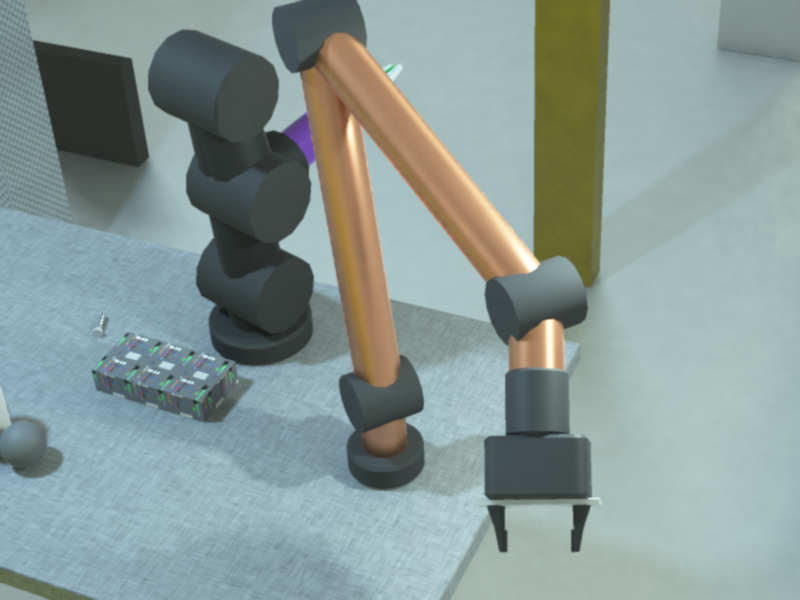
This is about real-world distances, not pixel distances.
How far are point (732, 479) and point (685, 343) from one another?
0.408 m

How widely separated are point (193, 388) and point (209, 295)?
142 millimetres

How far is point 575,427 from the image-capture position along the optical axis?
294.3cm

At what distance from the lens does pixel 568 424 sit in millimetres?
1433

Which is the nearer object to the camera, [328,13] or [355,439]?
[328,13]

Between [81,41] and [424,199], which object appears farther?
[81,41]

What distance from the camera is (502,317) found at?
57.44 inches

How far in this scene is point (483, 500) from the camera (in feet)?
4.695

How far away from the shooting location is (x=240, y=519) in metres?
1.738

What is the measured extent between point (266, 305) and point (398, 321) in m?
0.206

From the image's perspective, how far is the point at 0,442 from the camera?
1803mm

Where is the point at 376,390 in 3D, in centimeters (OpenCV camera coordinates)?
(-2.7, 10.3, 169.5)

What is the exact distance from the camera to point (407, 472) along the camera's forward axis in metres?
1.756

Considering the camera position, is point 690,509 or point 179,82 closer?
point 179,82

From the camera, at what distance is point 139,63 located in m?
4.240

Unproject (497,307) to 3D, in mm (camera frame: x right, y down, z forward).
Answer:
(95, 7, 1463)

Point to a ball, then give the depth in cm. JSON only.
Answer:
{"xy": [23, 444], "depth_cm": 179.0}

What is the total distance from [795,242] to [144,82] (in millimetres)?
1838
